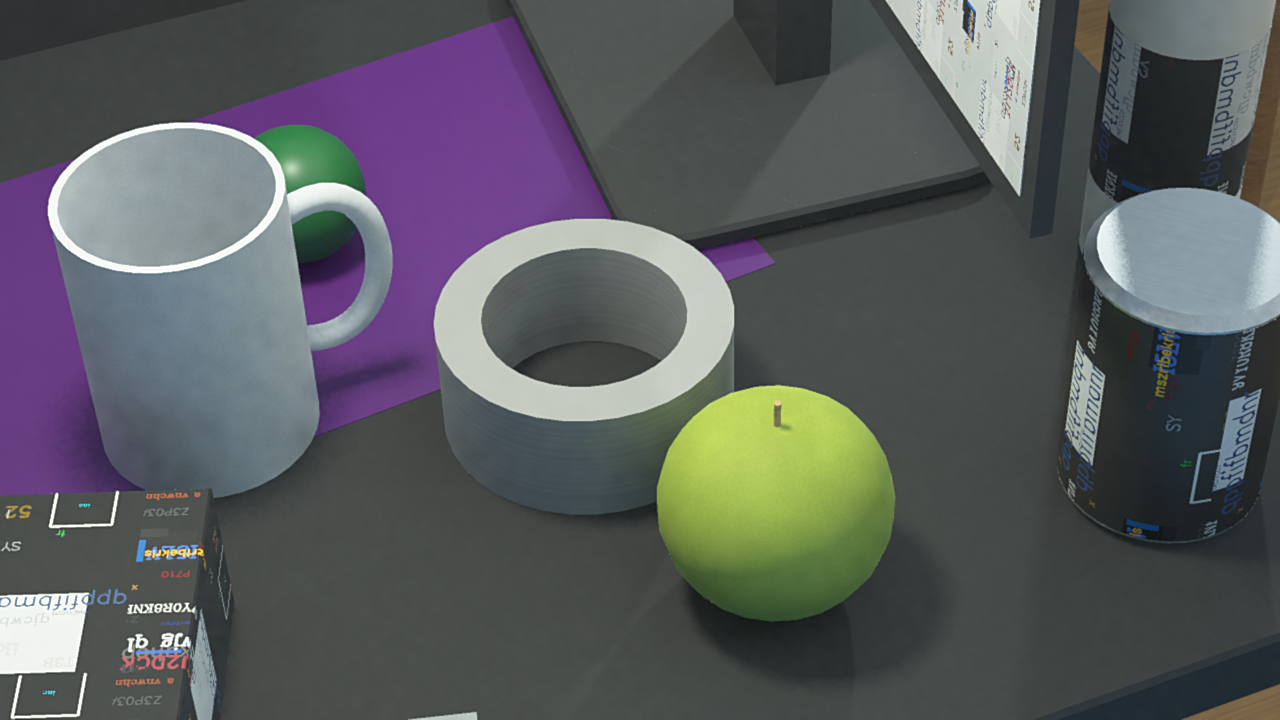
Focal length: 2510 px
Input: the depth at the mug at 208,325? (in centimeters)
Output: The mug at 208,325 sits about 87.2cm away.
Input: In the actual world, pixel 886,48 is how far from the can at 1173,365? (in centimeters)
Output: That's roughly 30.8cm.
Input: What distance is pixel 1079,60 from the camera at? (in centimeters)
Output: 111.1cm.
Input: How far off is pixel 27,661 from whoever took this picture? (in centimeters)
Output: About 79.5cm from the camera.
Input: Estimate the camera's range to the can at 1173,365. (in centimeters)
Output: Maybe 83.8cm.
Input: Seen from the camera, which is farther off, pixel 486,97 or pixel 1120,519?
Output: Pixel 486,97, it's more distant.
Input: depth of pixel 1130,302
(in centimeters)
Output: About 83.4cm.
